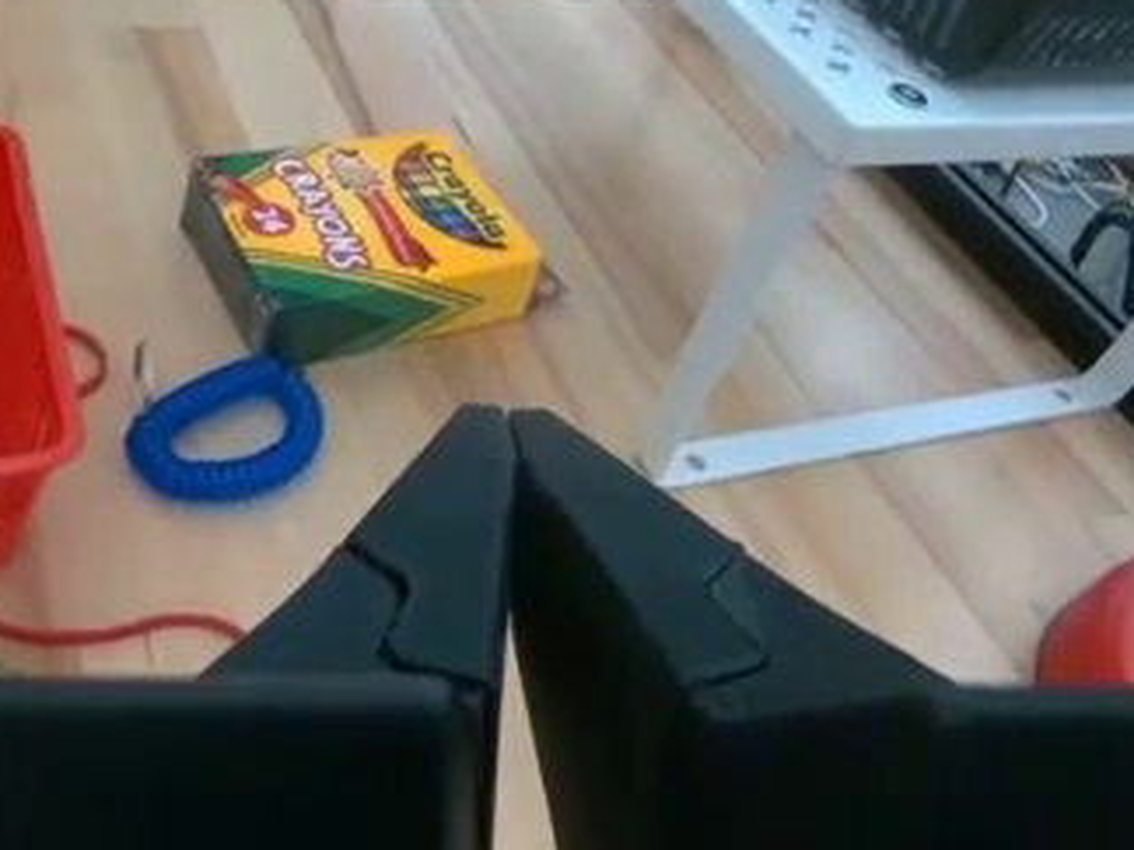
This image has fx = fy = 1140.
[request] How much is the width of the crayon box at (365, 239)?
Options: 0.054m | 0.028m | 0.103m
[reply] 0.103m
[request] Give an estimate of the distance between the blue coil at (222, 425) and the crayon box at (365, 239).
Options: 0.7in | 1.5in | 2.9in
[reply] 2.9in
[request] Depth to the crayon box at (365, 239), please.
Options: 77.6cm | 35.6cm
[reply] 35.6cm
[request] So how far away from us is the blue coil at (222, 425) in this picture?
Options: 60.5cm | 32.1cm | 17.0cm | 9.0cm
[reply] 32.1cm
